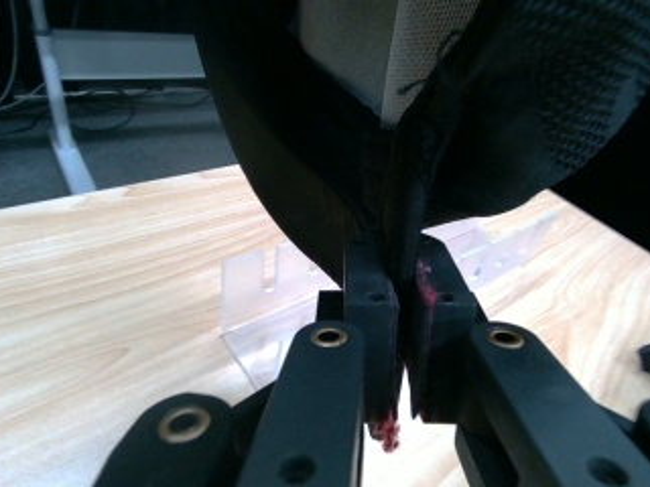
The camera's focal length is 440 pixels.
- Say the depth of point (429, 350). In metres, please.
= 0.080
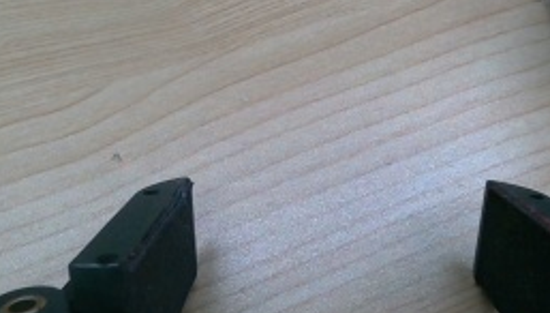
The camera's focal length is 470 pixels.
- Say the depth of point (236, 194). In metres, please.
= 0.120
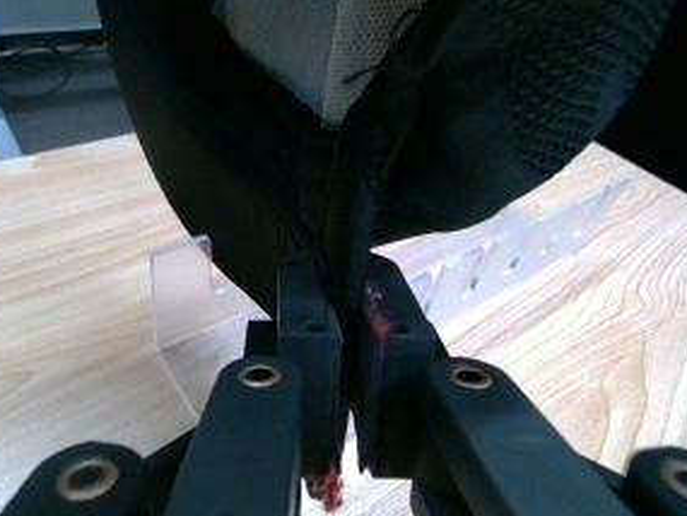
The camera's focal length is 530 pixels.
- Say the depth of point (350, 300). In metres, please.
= 0.092
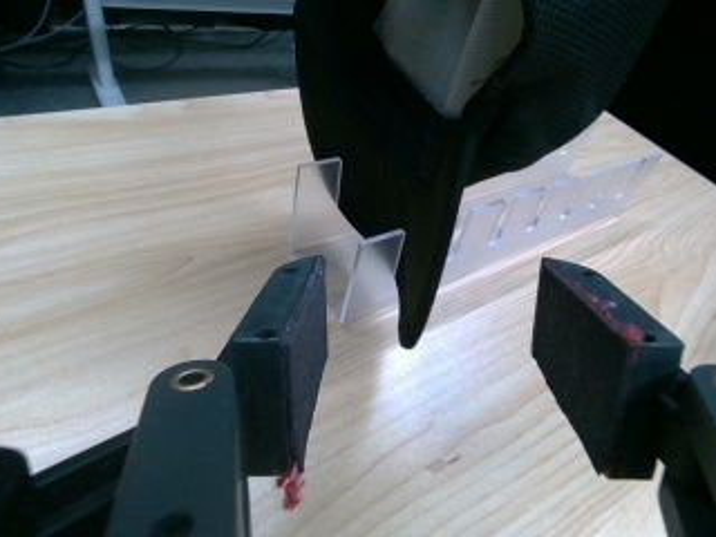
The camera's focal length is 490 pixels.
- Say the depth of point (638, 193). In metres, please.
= 0.456
